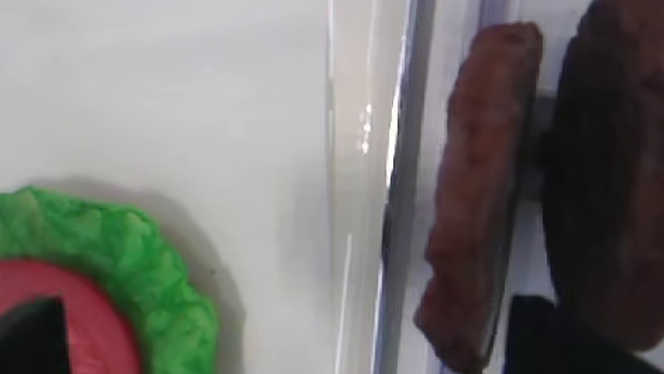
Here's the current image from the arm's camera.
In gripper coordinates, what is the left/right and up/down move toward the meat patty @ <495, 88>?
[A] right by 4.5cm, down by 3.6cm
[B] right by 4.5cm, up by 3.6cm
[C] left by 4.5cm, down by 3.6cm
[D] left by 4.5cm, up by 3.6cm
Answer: [B] right by 4.5cm, up by 3.6cm
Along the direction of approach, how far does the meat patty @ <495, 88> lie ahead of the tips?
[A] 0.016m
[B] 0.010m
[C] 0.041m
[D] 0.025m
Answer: [C] 0.041m
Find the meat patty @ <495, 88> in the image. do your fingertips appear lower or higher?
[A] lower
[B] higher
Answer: [A] lower
